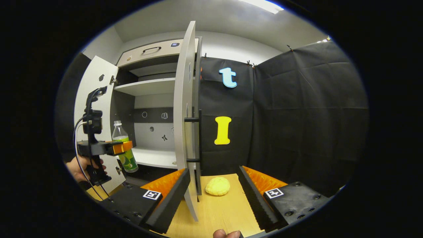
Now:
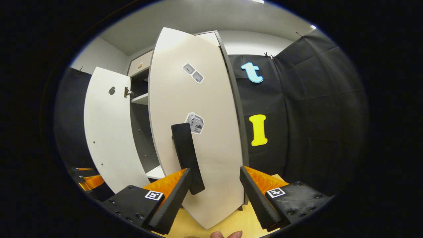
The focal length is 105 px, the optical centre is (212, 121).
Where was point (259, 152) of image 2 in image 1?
[222, 151]
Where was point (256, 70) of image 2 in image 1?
[232, 76]
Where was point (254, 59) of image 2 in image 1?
[235, 65]
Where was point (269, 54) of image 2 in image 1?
[251, 62]
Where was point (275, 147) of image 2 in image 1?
[238, 148]
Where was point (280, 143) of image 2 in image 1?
[242, 145]
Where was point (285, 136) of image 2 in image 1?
[247, 139]
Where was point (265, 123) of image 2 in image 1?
[230, 125]
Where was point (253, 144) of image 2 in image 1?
[216, 142]
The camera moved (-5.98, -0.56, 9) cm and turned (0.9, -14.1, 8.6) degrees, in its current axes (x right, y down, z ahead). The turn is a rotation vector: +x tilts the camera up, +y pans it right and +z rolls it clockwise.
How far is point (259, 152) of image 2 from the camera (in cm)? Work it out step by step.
In image 1: (222, 151)
Lens distortion: too large to triangulate
Estimated depth ≈ 92.6 cm
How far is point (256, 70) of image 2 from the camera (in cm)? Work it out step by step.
In image 1: (232, 76)
Lens distortion: too large to triangulate
Estimated depth ≈ 92.1 cm
